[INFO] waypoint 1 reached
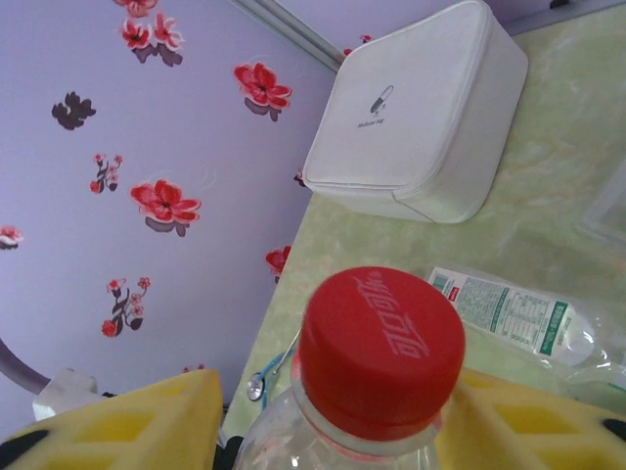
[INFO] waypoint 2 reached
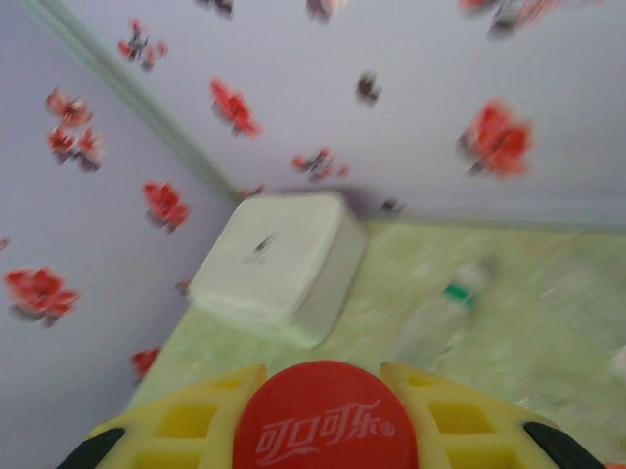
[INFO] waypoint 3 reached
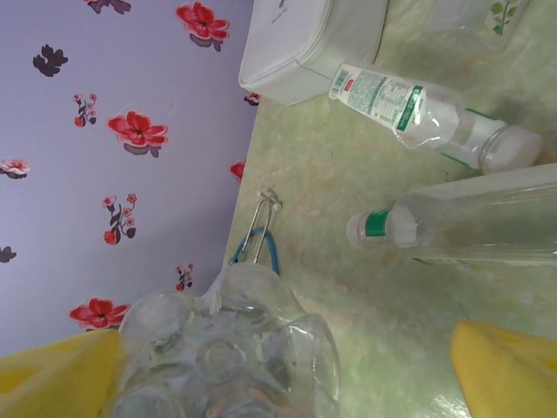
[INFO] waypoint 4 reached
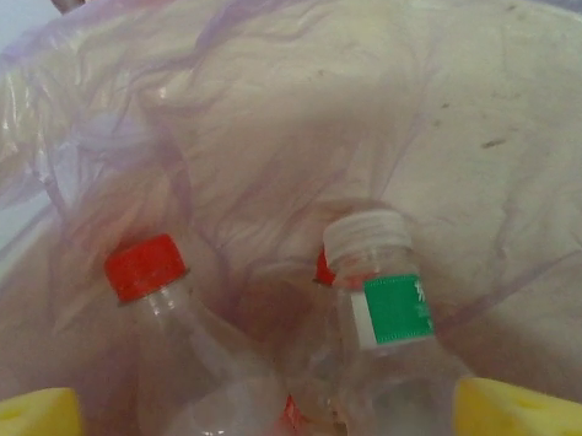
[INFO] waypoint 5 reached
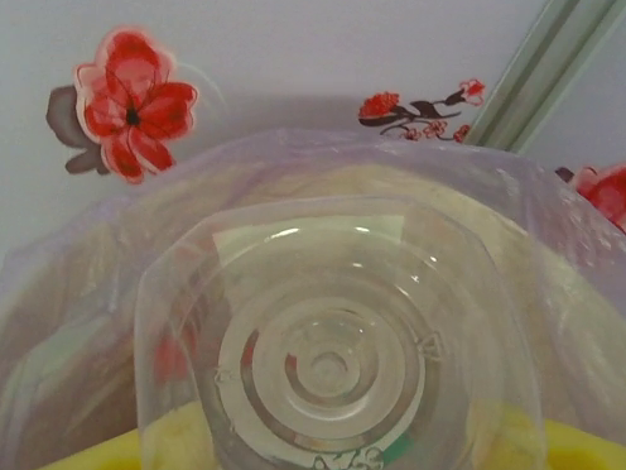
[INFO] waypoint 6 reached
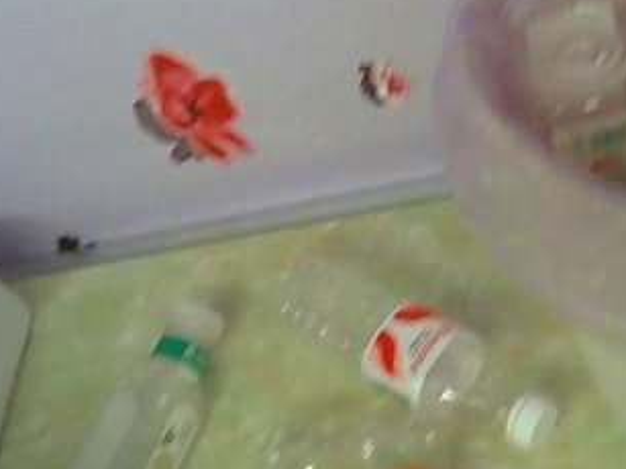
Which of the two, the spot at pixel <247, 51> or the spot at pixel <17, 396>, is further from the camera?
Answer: The spot at pixel <17, 396> is the farther one.
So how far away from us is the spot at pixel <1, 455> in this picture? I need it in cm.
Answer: Its depth is about 67 centimetres.
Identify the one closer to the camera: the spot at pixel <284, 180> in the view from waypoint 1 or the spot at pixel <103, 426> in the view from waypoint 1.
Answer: The spot at pixel <103, 426> in the view from waypoint 1 is nearer the lens.
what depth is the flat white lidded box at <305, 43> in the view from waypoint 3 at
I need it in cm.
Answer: Roughly 41 centimetres.
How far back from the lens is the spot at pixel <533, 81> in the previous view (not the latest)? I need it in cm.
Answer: 35 centimetres, roughly.
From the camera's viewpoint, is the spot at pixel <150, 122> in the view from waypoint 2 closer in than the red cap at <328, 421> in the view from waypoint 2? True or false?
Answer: False
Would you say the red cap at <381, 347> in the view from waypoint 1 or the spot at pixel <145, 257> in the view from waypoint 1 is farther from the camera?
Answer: The spot at pixel <145, 257> in the view from waypoint 1 sits farther back.
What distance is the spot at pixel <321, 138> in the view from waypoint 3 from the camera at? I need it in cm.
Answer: Close to 51 centimetres.
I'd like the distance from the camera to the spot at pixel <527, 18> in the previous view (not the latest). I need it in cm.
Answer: Maybe 33 centimetres.
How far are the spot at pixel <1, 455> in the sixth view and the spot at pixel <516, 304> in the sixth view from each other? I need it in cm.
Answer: approx 43 centimetres
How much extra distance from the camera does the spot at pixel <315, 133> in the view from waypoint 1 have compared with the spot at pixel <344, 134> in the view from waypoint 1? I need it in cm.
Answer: By about 26 centimetres.
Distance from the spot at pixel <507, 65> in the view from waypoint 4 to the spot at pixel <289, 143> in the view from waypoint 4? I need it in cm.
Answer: Close to 8 centimetres.
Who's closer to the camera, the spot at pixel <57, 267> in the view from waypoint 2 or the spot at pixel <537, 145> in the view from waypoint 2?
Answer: The spot at pixel <537, 145> in the view from waypoint 2 is closest.
